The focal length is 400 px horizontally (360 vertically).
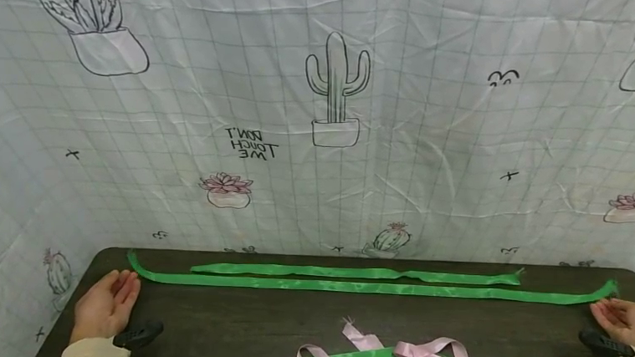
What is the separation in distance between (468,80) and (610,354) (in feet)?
1.40

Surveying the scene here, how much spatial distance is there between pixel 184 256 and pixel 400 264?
39.1 centimetres

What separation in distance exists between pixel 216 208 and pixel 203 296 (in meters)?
0.17

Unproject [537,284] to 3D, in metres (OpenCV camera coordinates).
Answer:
(0.376, 0.200, 0.667)

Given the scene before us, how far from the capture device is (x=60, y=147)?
56.9cm

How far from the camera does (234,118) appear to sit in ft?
1.67

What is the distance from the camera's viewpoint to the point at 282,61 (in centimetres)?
43.4

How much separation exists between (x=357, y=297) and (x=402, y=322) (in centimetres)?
8.4

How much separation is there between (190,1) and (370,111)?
0.750 ft

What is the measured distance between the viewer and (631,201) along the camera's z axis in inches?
21.88

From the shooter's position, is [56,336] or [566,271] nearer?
[56,336]

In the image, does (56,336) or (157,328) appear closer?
(157,328)

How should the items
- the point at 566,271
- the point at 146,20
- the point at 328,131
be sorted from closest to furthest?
the point at 146,20 < the point at 328,131 < the point at 566,271

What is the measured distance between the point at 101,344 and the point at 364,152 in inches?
16.78

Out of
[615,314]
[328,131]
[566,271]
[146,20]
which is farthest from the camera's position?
[566,271]

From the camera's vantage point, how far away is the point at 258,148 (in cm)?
53.8

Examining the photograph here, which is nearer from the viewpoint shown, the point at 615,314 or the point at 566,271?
the point at 615,314

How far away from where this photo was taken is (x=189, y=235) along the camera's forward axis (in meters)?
0.71

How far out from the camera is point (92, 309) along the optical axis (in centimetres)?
57.7

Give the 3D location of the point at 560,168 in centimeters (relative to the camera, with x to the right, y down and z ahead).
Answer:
(32.8, -1.5, 52.9)

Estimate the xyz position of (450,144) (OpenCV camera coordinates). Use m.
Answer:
(0.167, -0.047, 0.497)

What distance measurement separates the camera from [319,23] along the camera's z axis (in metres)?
0.41

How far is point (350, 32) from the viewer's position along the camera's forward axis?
0.42 meters
